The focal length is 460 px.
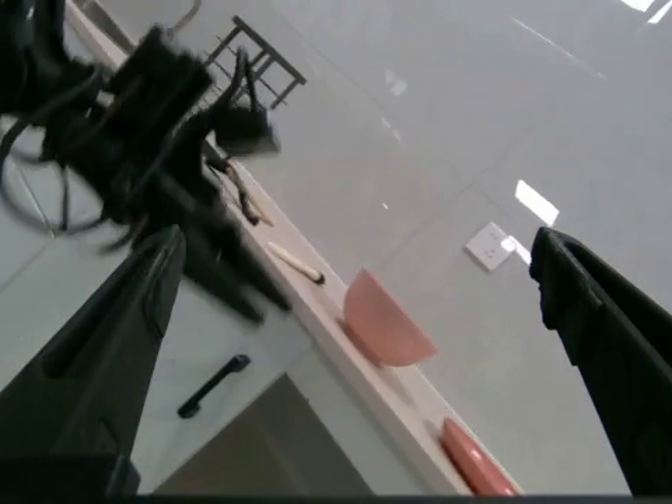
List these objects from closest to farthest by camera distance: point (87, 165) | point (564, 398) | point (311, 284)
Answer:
point (87, 165) → point (311, 284) → point (564, 398)

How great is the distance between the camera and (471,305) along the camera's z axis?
3.433 feet

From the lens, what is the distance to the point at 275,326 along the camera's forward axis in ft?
1.736

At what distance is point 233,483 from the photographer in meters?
0.778

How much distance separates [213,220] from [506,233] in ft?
2.817

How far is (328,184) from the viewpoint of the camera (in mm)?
1239

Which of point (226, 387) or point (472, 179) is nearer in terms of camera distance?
point (226, 387)

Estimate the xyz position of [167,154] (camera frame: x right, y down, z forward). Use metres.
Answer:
(-0.123, -0.070, 0.330)

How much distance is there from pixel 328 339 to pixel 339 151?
2.785ft

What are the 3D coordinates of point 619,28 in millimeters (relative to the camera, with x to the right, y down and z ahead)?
(668, -528, 1084)

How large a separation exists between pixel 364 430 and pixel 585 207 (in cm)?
80.7

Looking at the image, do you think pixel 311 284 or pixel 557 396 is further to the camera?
pixel 557 396

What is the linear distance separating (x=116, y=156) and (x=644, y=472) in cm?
33.1

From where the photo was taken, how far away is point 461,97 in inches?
46.24

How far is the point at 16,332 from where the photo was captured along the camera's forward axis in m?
0.657

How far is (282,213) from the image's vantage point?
48.79 inches

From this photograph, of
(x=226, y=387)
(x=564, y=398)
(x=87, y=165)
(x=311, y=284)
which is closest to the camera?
(x=87, y=165)

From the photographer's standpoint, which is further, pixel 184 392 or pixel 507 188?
pixel 507 188

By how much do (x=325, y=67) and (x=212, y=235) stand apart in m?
1.109

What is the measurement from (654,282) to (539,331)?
245mm

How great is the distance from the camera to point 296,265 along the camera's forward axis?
0.634 meters

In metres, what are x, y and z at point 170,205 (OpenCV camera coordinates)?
(-0.119, -0.033, 0.326)

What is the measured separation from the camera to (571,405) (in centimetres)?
93.7
